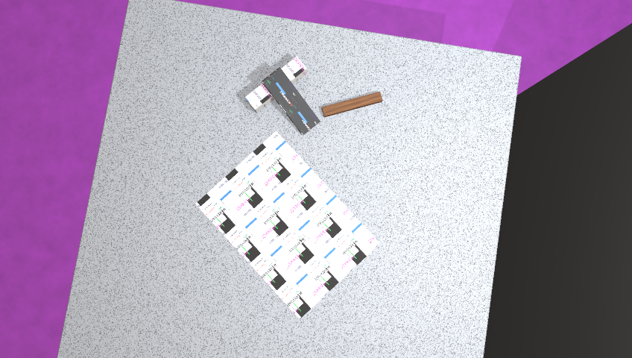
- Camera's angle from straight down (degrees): 5°
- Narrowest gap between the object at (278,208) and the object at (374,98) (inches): 3.4 in
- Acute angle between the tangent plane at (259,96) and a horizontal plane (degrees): 0°
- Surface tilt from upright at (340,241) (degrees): 90°
